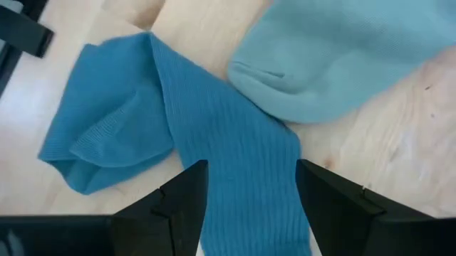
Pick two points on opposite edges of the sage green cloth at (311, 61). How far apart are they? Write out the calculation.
True size: about 12.5 cm
Edge pixels: (231, 61), (424, 61)
Size in the image = 424 - 231 = 193 px
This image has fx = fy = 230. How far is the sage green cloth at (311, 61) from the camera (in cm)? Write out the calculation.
Distance from the camera = focal length * true size / size in the image = 230 * 12.5 / 193 = 14.9 cm
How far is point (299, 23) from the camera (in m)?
0.15
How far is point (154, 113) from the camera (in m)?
0.15
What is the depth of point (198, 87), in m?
0.15
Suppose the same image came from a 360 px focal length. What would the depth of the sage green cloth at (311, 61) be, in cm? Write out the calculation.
Distance from the camera = focal length * true size / size in the image = 360 * 12.5 / 193 = 23.3 cm
